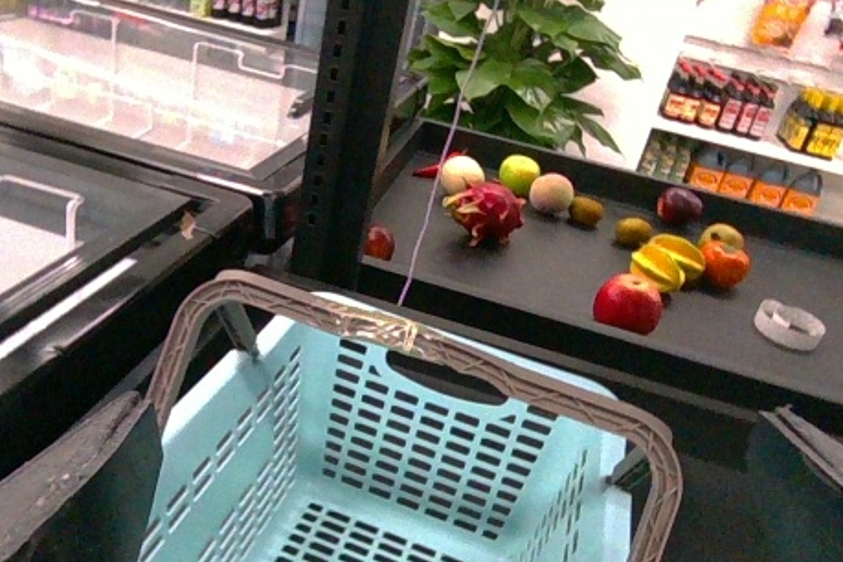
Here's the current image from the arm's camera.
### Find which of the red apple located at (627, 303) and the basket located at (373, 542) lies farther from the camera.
the red apple

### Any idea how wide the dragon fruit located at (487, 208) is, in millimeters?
105 millimeters

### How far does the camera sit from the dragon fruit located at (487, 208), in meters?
1.242 meters

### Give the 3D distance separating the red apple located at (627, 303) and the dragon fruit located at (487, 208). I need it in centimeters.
29.7 centimeters

